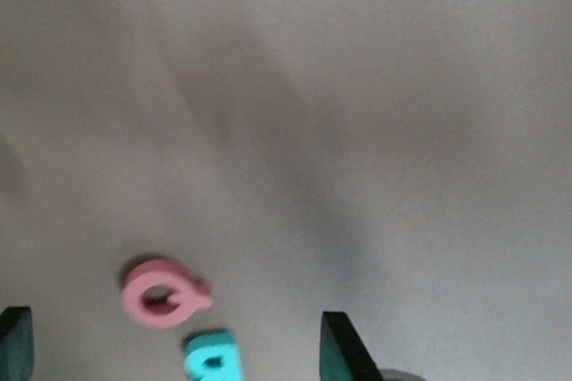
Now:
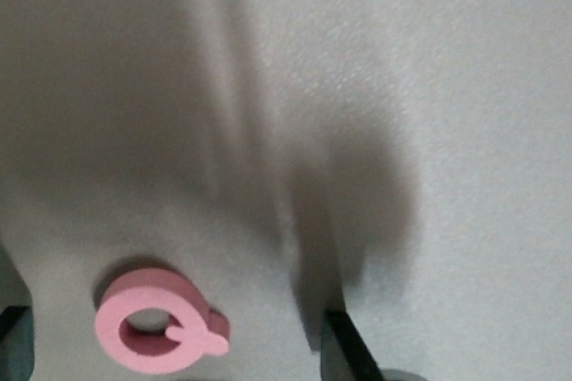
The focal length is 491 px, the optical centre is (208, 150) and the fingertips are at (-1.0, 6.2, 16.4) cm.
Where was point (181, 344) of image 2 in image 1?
[181, 305]
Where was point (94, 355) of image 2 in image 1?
[123, 319]
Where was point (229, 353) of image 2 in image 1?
[214, 305]
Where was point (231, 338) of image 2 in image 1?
[213, 295]
